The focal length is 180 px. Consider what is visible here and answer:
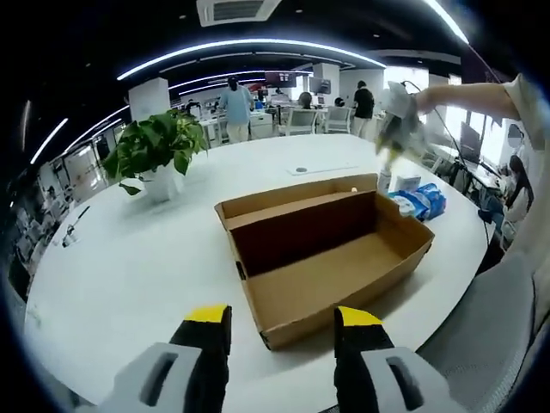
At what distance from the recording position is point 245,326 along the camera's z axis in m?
0.22

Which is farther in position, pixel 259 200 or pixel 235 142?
pixel 235 142

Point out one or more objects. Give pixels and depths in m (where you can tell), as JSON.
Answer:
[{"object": "potted green plant", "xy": [159, 146], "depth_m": 0.378}, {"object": "round white table", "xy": [129, 268]}, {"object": "brown cardboard shoe box", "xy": [344, 268], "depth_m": 0.296}]

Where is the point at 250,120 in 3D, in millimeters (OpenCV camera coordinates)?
(-547, -1723, 2617)

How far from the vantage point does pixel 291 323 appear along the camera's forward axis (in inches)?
5.92

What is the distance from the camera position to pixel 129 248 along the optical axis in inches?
13.51

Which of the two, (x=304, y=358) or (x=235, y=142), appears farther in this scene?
(x=235, y=142)

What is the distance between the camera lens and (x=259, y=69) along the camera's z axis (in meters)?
4.51

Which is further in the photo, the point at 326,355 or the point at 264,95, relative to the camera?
the point at 264,95

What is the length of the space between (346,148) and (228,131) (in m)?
2.29

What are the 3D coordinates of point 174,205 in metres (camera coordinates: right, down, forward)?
(-0.340, -0.058, 0.488)

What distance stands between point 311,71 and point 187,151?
6.53m

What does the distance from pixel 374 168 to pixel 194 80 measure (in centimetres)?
666.2

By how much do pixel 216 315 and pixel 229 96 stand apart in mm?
2864

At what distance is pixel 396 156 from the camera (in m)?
0.34

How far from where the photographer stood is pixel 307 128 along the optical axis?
7.905 feet

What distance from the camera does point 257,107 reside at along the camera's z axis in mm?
4458

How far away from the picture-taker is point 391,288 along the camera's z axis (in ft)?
0.83
